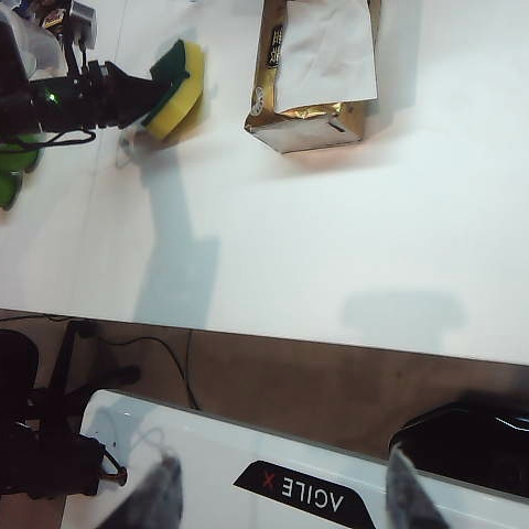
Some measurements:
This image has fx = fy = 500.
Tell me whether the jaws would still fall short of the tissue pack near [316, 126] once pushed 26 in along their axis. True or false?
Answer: false
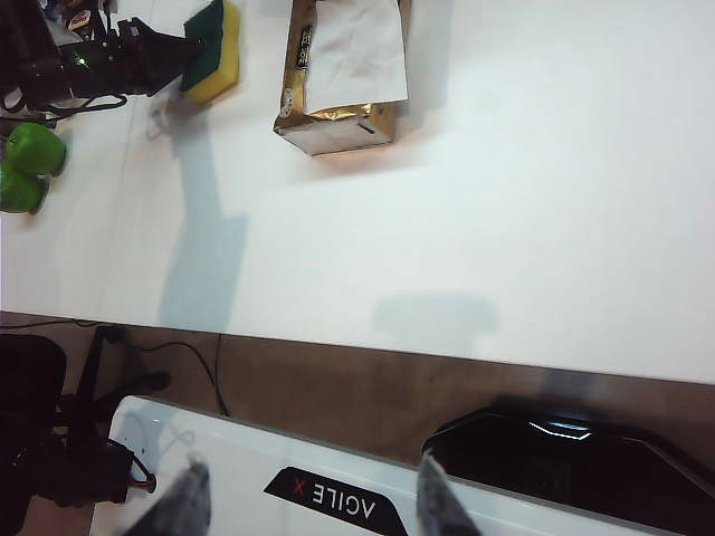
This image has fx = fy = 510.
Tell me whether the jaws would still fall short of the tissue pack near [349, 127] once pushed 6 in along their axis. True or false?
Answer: true
